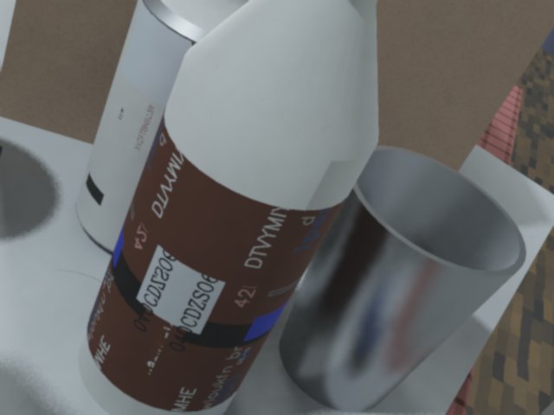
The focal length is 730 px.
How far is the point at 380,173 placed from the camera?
1.059 ft

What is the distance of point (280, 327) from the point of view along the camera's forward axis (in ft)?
1.157

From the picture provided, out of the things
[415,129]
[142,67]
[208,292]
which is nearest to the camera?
[208,292]

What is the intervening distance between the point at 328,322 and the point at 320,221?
82 millimetres

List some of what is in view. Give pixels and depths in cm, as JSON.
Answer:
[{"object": "cup", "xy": [392, 284], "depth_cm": 27.3}]

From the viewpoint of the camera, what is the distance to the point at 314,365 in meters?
0.314

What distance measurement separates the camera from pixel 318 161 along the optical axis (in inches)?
8.24

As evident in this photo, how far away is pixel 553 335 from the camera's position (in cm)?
205.4

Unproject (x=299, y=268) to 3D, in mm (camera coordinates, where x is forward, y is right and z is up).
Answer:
(245, 7, -20)

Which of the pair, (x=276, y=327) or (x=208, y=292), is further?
(x=276, y=327)

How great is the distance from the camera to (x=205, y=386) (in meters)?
0.266

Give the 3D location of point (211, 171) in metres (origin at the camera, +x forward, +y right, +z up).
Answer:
(0.214, -0.019, 0.011)

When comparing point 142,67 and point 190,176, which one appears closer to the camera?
point 190,176

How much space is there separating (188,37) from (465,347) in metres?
0.230

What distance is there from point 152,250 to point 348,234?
81mm

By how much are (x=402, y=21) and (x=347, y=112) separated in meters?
0.184

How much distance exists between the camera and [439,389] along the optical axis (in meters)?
0.363

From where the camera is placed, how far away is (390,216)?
33.8 cm
